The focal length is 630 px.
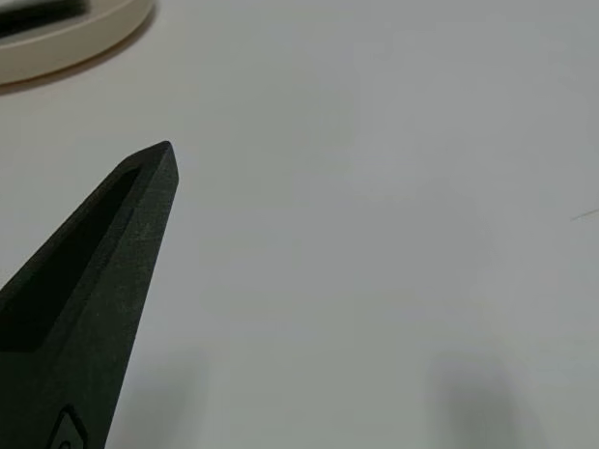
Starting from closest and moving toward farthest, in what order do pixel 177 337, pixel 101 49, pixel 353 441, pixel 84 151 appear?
pixel 353 441 < pixel 177 337 < pixel 84 151 < pixel 101 49

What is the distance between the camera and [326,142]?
34.5 cm

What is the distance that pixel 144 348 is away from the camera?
25.1 cm

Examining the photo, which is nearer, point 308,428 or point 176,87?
point 308,428

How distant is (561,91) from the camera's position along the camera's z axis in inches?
14.45

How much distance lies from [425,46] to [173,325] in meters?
0.27

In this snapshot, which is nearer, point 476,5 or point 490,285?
point 490,285

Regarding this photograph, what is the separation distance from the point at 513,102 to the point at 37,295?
323mm

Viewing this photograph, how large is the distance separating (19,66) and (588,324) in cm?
35.4

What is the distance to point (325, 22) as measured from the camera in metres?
0.46

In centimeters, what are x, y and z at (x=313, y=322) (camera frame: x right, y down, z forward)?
(0.6, 3.8, 25.2)

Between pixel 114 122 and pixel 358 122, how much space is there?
14.2 centimetres

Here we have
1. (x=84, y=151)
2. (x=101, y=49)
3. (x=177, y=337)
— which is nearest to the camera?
(x=177, y=337)

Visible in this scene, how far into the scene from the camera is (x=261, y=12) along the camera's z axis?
479 mm

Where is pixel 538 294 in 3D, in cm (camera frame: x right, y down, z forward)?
(9.8, 2.9, 25.1)

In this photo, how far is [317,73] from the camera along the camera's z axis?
0.40 metres

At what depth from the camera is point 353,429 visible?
0.710 ft

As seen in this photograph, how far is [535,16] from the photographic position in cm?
44.5

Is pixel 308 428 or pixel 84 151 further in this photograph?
pixel 84 151

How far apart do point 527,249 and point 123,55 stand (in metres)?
0.30

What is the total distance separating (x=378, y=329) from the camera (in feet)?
0.81

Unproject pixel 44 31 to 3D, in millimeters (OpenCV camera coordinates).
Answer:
(-178, -136, 454)
